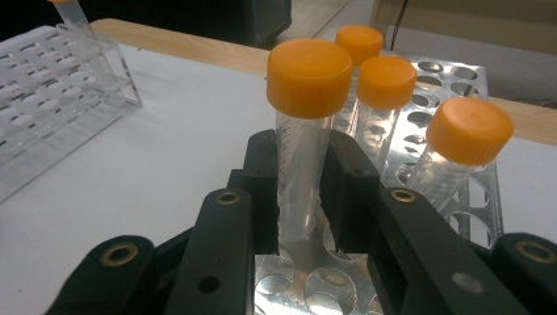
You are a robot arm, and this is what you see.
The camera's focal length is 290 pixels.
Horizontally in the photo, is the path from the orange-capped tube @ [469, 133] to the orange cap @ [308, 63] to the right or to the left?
left
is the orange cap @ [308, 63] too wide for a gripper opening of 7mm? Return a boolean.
true
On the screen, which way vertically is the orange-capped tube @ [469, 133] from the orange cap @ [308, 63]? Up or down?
down
